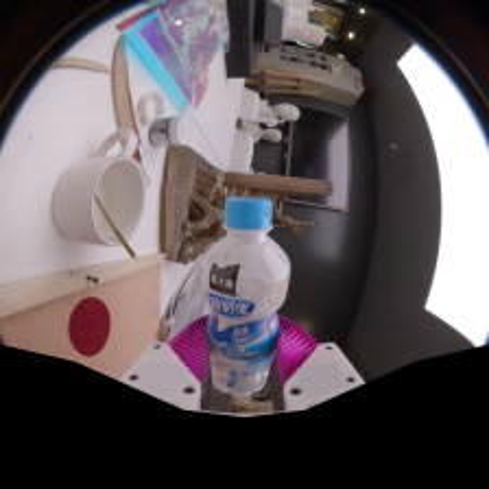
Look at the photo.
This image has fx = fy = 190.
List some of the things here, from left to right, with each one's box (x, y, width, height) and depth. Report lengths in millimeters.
- white tape roll: [138, 92, 26, 35], 222 mm
- brown wooden sculpture: [162, 146, 170, 118], 450 mm
- white figurine: [240, 120, 42, 22], 2136 mm
- white figurine: [258, 100, 43, 27], 1974 mm
- black television: [286, 105, 63, 107], 2191 mm

